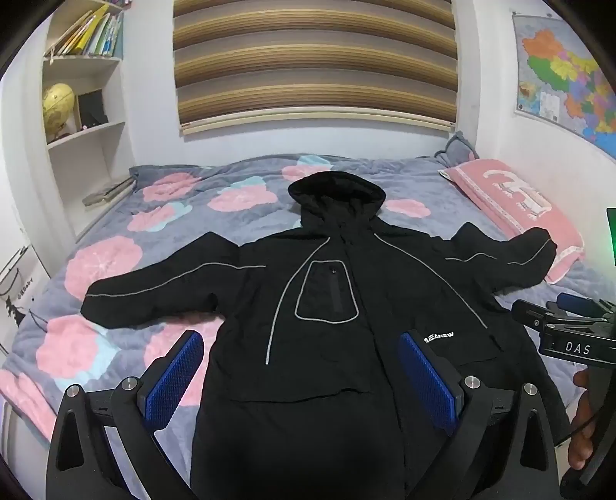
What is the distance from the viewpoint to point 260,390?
26.9 cm

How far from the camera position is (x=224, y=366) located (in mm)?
289

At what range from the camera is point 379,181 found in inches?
34.46

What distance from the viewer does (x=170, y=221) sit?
0.687 metres

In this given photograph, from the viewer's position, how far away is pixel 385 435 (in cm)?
21.2

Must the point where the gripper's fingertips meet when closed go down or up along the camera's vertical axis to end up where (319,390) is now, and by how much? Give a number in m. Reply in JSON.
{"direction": "down", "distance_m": 0.127}

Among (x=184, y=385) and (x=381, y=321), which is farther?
(x=381, y=321)

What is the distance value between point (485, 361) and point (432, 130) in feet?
3.866

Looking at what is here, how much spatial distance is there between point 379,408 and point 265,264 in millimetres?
346

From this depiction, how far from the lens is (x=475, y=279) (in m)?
0.397

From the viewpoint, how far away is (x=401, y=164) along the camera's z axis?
99.0 cm

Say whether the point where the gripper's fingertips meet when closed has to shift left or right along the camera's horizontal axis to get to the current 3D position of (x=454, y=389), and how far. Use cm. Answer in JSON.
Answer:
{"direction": "right", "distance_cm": 5.3}

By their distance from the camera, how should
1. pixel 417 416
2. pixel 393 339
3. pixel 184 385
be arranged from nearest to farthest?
pixel 184 385
pixel 417 416
pixel 393 339

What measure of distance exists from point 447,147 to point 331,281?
1.086 metres

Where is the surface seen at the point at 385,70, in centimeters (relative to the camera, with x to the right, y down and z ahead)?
(37.9, -88.5, 78.1)

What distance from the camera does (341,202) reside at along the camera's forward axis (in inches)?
27.73

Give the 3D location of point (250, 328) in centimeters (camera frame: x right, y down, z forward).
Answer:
(-8.3, 10.4, 35.7)

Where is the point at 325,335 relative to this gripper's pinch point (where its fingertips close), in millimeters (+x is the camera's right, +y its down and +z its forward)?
(33, 76, 216)

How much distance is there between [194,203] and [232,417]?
0.755 meters

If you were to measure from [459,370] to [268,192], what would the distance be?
763 mm

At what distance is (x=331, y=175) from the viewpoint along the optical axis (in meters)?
0.660

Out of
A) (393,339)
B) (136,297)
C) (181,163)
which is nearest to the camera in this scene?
(393,339)

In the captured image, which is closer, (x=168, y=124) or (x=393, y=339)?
(x=393, y=339)

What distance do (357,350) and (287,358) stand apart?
0.331ft

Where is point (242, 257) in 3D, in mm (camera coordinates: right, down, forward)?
(-133, -10, 510)

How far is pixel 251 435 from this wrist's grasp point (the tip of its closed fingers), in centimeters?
19.5

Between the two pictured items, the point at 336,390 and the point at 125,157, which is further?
the point at 125,157
